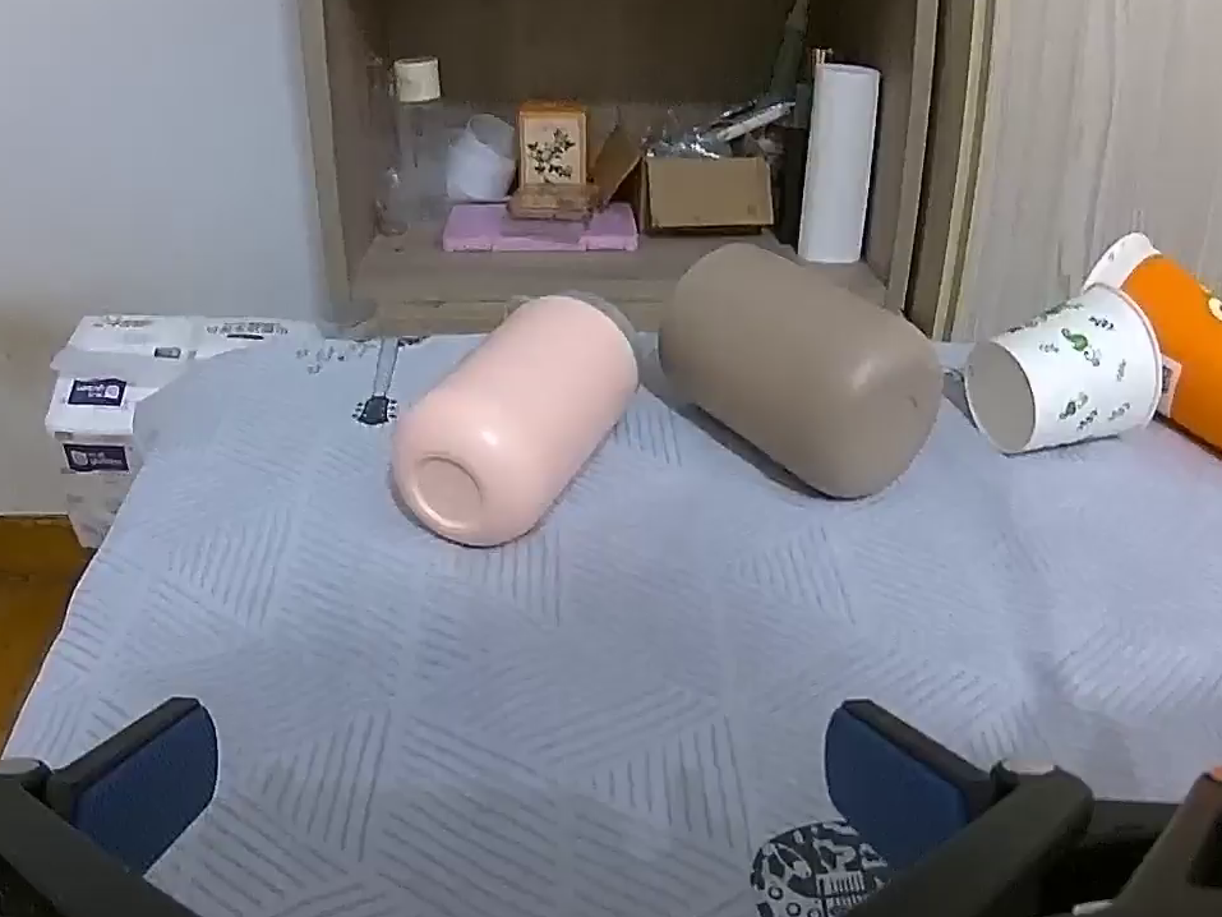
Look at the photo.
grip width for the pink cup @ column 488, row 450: 2.2 inches
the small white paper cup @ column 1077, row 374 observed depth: 14.3 inches
